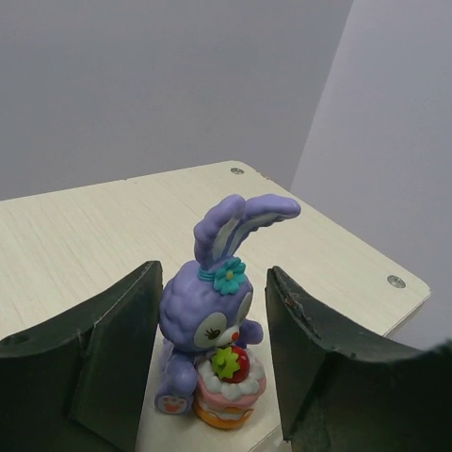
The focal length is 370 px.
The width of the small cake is 1 inch.
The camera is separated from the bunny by 5 inches.
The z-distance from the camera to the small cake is 5 inches.
